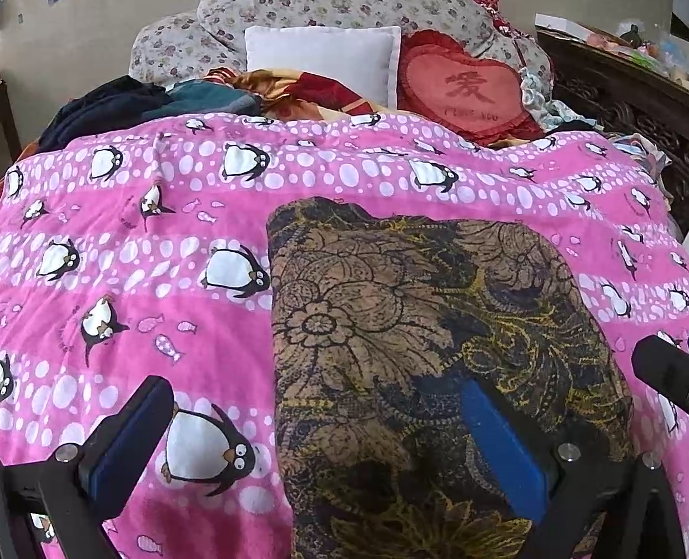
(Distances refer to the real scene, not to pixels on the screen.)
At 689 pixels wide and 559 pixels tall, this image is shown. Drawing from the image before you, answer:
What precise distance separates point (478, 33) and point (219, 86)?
0.77m

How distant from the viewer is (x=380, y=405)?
0.535 feet

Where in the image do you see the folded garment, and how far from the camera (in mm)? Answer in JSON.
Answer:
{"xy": [432, 394], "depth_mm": 174}

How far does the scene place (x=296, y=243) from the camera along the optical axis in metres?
0.23

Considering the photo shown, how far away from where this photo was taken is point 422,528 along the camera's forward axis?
0.12 m

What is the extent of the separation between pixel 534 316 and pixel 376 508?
0.15m

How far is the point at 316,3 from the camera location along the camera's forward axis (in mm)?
710

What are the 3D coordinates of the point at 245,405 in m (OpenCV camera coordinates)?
(-0.056, 0.073, 0.182)

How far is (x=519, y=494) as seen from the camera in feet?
0.22

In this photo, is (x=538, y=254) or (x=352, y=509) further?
(x=538, y=254)

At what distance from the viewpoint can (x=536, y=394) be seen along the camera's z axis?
0.532 feet

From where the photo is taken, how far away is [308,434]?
13.8cm

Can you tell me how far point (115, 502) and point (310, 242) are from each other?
0.615 ft

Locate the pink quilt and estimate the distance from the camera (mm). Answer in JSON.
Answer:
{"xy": [99, 261], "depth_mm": 242}

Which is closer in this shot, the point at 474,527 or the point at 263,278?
the point at 474,527

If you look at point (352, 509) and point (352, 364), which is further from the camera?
point (352, 364)

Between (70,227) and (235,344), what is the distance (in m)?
0.24

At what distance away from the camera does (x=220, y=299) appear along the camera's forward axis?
8.81 inches

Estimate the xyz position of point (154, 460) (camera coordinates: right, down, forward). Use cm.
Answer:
(-9.9, 9.7, 14.3)
